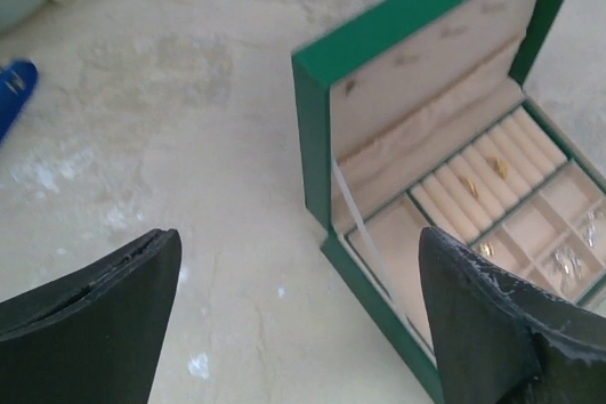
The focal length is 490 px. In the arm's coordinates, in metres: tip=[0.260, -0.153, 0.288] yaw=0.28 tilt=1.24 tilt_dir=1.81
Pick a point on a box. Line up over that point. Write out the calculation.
Box: pixel (435, 151)
Spot straight below the gripper: (266, 320)
Offset right in the picture ≈ 0.132 m
Offset up in the picture ≈ 0.132 m
Picture right, in the arm's axes = (cos(yaw), sin(yaw)) = (cos(0.28), sin(0.28)) = (0.961, 0.276)
Picture up, in the arm's axes = (-sin(yaw), cos(yaw)) = (-0.276, 0.961)
Move = offset right * picture right + offset up * picture up = 0.132 * (0.961, 0.276) + 0.132 * (-0.276, 0.961) = (0.090, 0.163) m
Target = tip + move = (0.260, -0.153) + (0.090, 0.163) = (0.350, 0.010) m
Distance to move = sqrt(0.090^2 + 0.163^2) = 0.186 m
Already lined up (within 0.02 m)? 0.186 >= 0.02, so no
